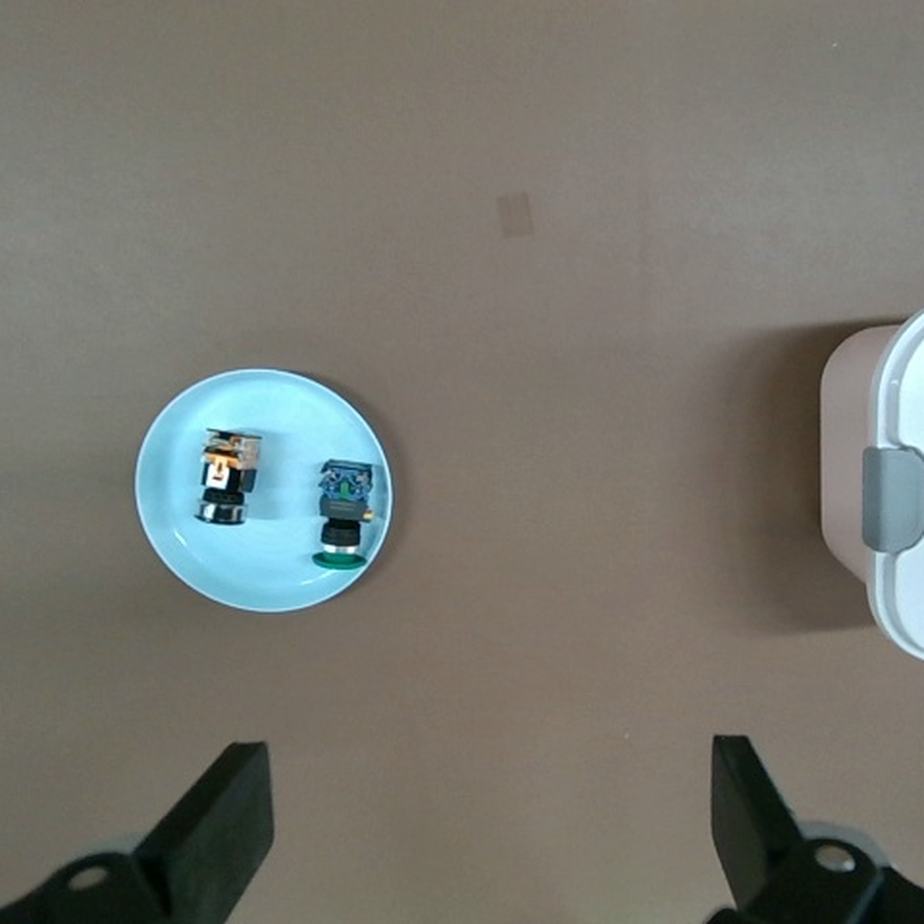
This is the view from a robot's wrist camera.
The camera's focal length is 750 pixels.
Estimate the distance from the fingertips to the plate at 282,412. 44.6 centimetres
sideways move needed to align with the orange switch at 222,476? Left by 21.8 centimetres
depth from camera for the orange switch at 222,476 52.8 centimetres
